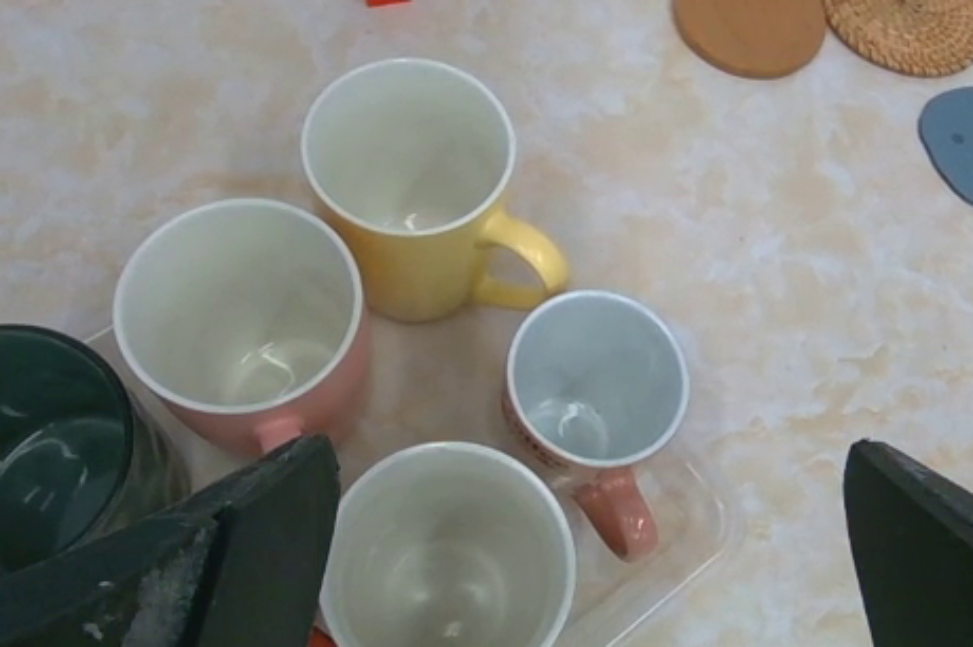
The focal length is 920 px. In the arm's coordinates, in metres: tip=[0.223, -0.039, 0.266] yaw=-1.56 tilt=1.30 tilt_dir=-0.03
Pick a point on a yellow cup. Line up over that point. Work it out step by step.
Yellow cup: pixel (409, 144)
Spot straight below the gripper: (507, 634)
Error right in the picture ≈ -0.052 m
Error up in the picture ≈ 0.201 m
Picture right, in the arm's axes = (cos(yaw), sin(yaw)) = (cos(-1.56), sin(-1.56)) = (0.011, -1.000)
Picture up, in the arm's axes = (-sin(yaw), cos(yaw)) = (1.000, 0.011)
Move = error right × picture right + error up × picture up = -0.052 × (0.011, -1.000) + 0.201 × (1.000, 0.011) = (0.200, 0.054) m
Target = tip + move = (0.223, -0.039) + (0.200, 0.054) = (0.423, 0.015) m
Length of the move = √(0.200² + 0.054²) = 0.207 m
Lined up to begin with (within 0.02 m)? 0.207 ≥ 0.02, so no
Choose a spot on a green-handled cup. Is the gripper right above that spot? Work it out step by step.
Green-handled cup: pixel (447, 590)
Spot straight below the gripper: (507, 634)
Error right in the picture ≈ -0.024 m
Error up in the picture ≈ 0.022 m
Picture right, in the arm's axes = (cos(yaw), sin(yaw)) = (cos(-1.56), sin(-1.56)) = (0.011, -1.000)
Picture up, in the arm's axes = (-sin(yaw), cos(yaw)) = (1.000, 0.011)
Move = error right × picture right + error up × picture up = -0.024 × (0.011, -1.000) + 0.022 × (1.000, 0.011) = (0.022, 0.024) m
Target = tip + move = (0.223, -0.039) + (0.022, 0.024) = (0.245, -0.015) m
Length of the move = √(0.022² + 0.024²) = 0.033 m
Lined up (within 0.02 m)? 0.033 ≥ 0.02, so no
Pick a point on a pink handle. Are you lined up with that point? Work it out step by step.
Pink handle: pixel (616, 506)
Spot straight below the gripper: (507, 634)
Error right in the picture ≈ 0.037 m
Error up in the picture ≈ 0.044 m
Picture right, in the arm's axes = (cos(yaw), sin(yaw)) = (cos(-1.56), sin(-1.56)) = (0.011, -1.000)
Picture up, in the arm's axes = (-sin(yaw), cos(yaw)) = (1.000, 0.011)
Move = error right × picture right + error up × picture up = 0.037 × (0.011, -1.000) + 0.044 × (1.000, 0.011) = (0.044, -0.037) m
Target = tip + move = (0.223, -0.039) + (0.044, -0.037) = (0.267, -0.076) m
Length of the move = √(0.044² + (-0.037)²) = 0.057 m
Lined up (within 0.02 m)? 0.057 ≥ 0.02, so no
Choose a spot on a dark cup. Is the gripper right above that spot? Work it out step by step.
Dark cup: pixel (5, 457)
Spot straight below the gripper: (507, 634)
Error right in the picture ≈ -0.201 m
Error up in the picture ≈ 0.065 m
Picture right, in the arm's axes = (cos(yaw), sin(yaw)) = (cos(-1.56), sin(-1.56)) = (0.011, -1.000)
Picture up, in the arm's axes = (-sin(yaw), cos(yaw)) = (1.000, 0.011)
Move = error right × picture right + error up × picture up = -0.201 × (0.011, -1.000) + 0.065 × (1.000, 0.011) = (0.063, 0.202) m
Target = tip + move = (0.223, -0.039) + (0.063, 0.202) = (0.286, 0.163) m
Length of the move = √(0.063² + 0.202²) = 0.212 m
Lined up (within 0.02 m)? 0.212 ≥ 0.02, so no
